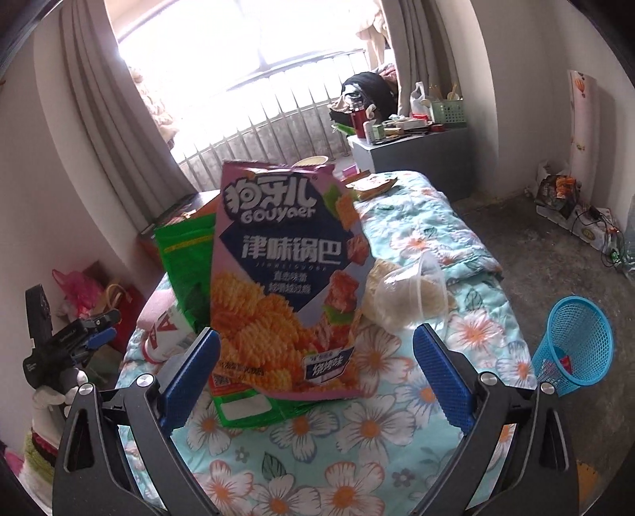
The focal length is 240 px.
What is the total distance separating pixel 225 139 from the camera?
6.704 feet

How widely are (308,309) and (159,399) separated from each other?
140 millimetres

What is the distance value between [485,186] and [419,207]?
3.720 feet

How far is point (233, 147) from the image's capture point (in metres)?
2.100

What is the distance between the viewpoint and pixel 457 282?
24.9 cm

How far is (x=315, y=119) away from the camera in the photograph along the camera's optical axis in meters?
2.020

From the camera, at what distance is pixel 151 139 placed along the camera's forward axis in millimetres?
1032

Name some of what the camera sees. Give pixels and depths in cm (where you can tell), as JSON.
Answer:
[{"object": "purple snack bag", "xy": [285, 278], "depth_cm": 19.1}, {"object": "green bag", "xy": [187, 258], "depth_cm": 20.2}, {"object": "grey nightstand", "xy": [412, 159], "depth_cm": 99.4}, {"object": "blue mesh basket", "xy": [572, 341]}, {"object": "clear plastic tub", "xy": [408, 293]}]

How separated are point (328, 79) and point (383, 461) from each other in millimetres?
2466

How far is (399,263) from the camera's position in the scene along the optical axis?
0.927 feet

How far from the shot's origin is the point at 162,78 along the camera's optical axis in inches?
56.38

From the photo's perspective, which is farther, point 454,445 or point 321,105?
point 321,105

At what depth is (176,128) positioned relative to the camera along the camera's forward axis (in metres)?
1.605

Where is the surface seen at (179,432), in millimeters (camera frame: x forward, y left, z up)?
(205, 162, -204)

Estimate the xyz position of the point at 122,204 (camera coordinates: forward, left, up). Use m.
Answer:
(1.116, 1.169, 0.351)

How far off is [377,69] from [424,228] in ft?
5.857

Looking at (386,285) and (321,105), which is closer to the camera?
(386,285)

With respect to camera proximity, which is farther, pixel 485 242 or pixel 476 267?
pixel 485 242
